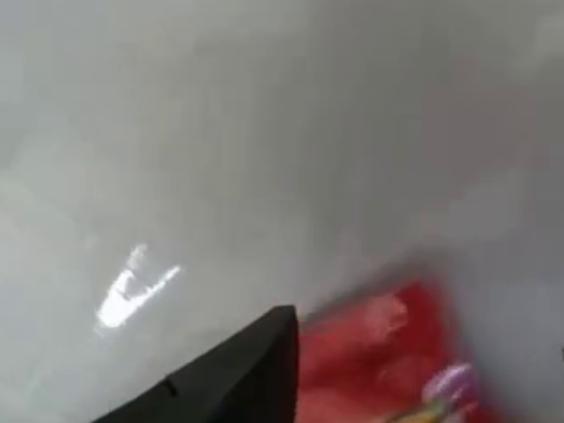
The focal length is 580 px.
Determine whether the spot at column 91, row 187 or the spot at column 246, row 331 is closer to the camera.

the spot at column 246, row 331

Distance from the single red wrapped candy seen at column 394, row 422 to the spot at column 246, row 331?

63 mm

Camera-to-single red wrapped candy seen at column 394, row 422 range?

135 mm

Distance of the spot at column 155, row 224 from the lens?

140 mm

What's the distance to the spot at column 86, row 135 from the camera position?

134 mm

How far away from the viewer does the spot at column 198, row 205 sit?

135 mm

